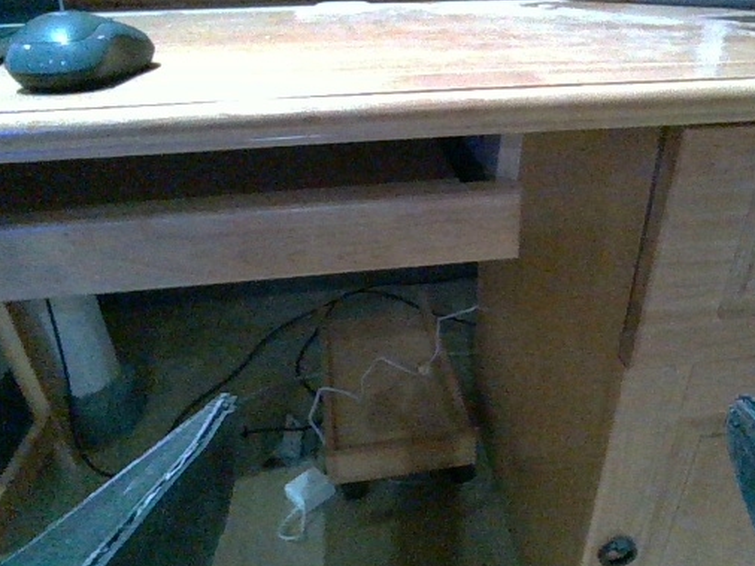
**tcp to the mouse @ (63,53) along the approach axis, how far
Give it in inches. Reply in plain English.**
The mouse @ (63,53): 10.3 inches.

**Quick one: lateral offset from the jaws to the mouse @ (63,53), in inches? Reply in plain English.**
8.2 inches left, roughly.

